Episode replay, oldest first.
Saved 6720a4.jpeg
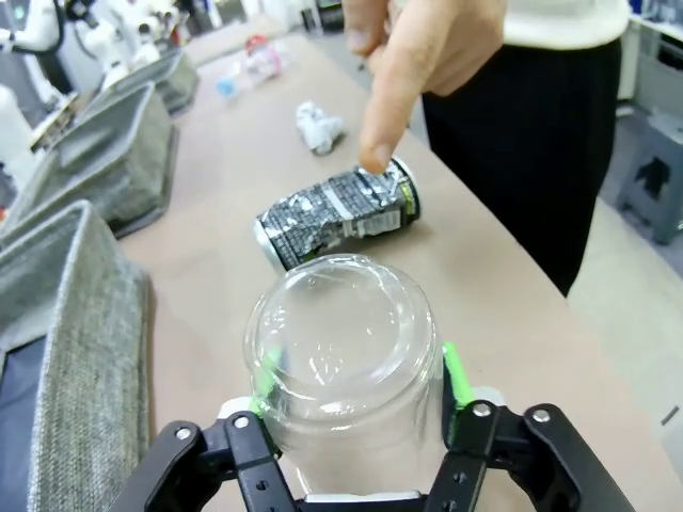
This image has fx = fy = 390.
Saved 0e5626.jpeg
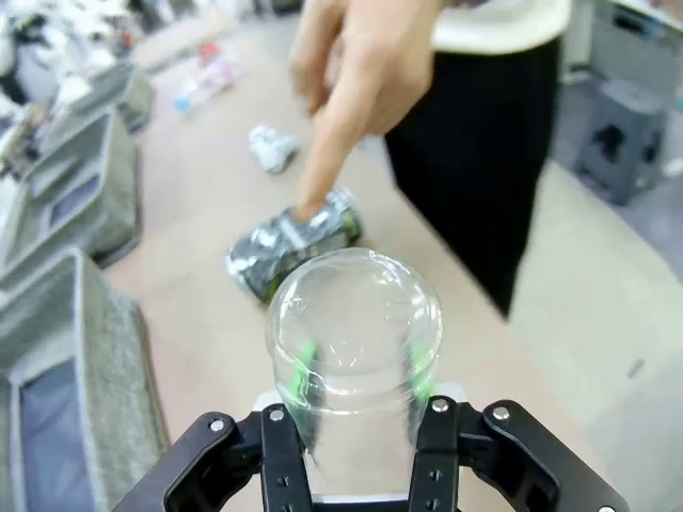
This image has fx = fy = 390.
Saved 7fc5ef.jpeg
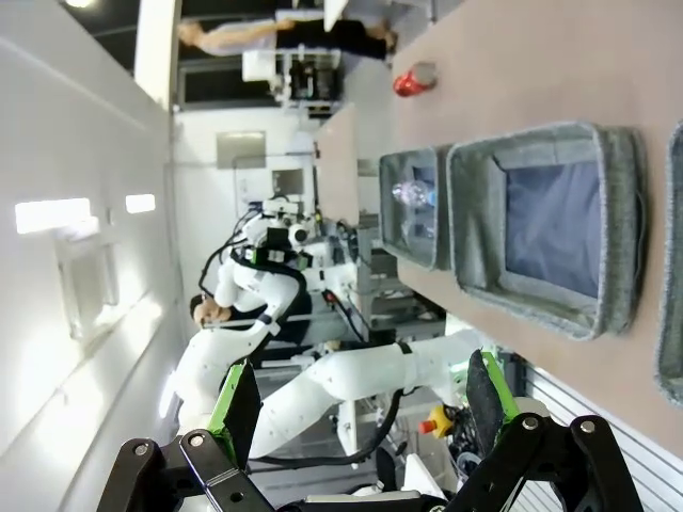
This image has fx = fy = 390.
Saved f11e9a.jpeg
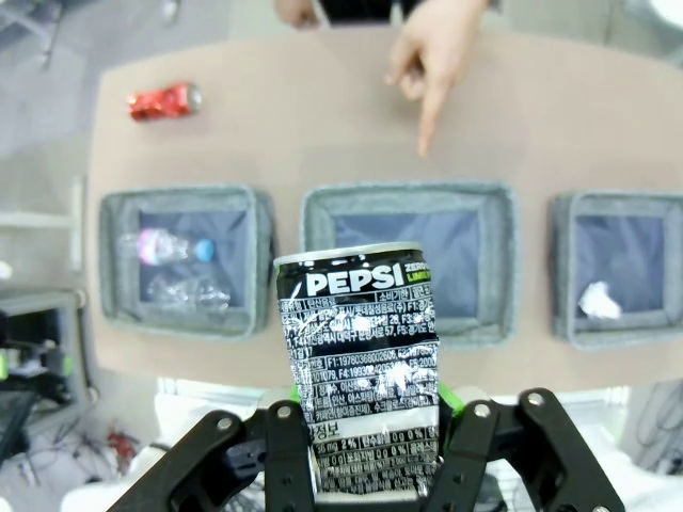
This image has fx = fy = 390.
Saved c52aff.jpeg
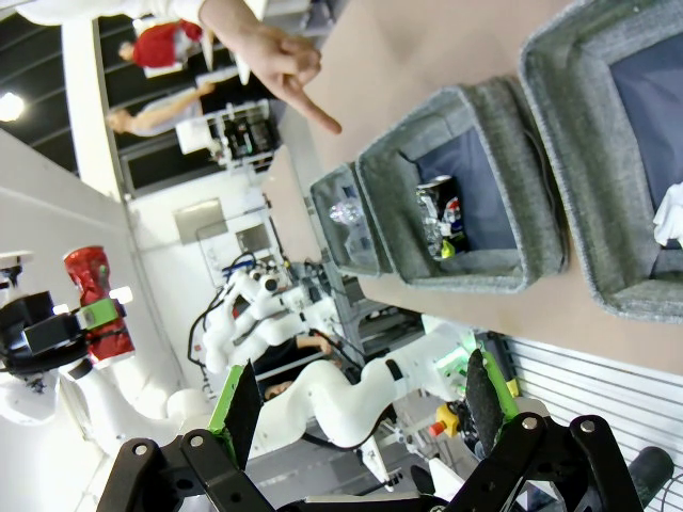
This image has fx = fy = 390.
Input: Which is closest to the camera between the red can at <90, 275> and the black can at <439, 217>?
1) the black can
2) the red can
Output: 2) the red can
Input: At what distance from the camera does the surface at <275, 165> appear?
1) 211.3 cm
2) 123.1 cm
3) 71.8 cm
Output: 1) 211.3 cm
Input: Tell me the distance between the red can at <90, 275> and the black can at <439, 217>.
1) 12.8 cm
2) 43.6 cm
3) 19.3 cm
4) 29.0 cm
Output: 2) 43.6 cm
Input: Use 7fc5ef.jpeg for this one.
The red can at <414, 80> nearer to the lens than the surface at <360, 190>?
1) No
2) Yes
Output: 2) Yes
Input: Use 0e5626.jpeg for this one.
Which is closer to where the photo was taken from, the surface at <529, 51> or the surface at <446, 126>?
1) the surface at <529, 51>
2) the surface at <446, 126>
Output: 1) the surface at <529, 51>
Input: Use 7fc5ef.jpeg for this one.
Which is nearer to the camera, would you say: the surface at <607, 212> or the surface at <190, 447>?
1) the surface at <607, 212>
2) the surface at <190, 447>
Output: 2) the surface at <190, 447>
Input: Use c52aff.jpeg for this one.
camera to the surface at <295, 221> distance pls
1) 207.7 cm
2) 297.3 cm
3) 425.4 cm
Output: 1) 207.7 cm
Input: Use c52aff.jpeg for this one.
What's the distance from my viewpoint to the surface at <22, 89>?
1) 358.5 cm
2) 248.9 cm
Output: 1) 358.5 cm
